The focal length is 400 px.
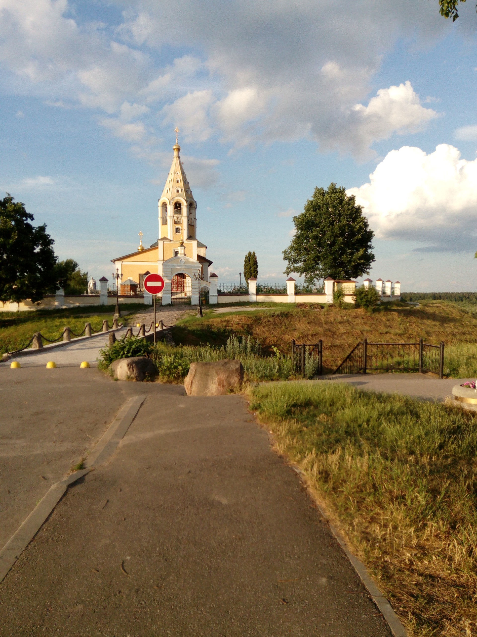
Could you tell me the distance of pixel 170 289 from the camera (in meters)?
35.6

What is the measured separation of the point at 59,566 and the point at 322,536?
1913 mm

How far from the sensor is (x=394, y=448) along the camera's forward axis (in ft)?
14.8

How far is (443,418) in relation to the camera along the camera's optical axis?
5.87 m

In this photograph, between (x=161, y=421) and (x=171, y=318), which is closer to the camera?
(x=161, y=421)

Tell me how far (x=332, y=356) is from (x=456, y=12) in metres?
19.2

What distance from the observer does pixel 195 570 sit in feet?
8.90

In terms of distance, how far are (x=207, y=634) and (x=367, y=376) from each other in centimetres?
1061

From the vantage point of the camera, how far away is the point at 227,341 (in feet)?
60.4

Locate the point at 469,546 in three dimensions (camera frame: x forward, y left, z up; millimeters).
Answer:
(2773, -1586, -1564)

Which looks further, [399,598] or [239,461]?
[239,461]

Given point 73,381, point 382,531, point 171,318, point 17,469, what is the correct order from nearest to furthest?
1. point 382,531
2. point 17,469
3. point 73,381
4. point 171,318

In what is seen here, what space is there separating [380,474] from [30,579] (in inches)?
114

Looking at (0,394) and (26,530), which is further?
(0,394)

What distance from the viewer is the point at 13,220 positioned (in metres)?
31.1

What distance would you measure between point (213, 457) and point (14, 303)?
34189 mm

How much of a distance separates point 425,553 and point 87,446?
398 cm

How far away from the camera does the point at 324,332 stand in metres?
27.6

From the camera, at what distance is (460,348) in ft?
58.9

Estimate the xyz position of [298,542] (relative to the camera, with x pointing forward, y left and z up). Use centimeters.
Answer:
(302, -45, -168)

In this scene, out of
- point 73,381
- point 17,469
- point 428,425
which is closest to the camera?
point 17,469

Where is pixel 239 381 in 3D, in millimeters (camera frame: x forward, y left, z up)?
(7941, -12, -1230)

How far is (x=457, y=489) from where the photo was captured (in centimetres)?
349
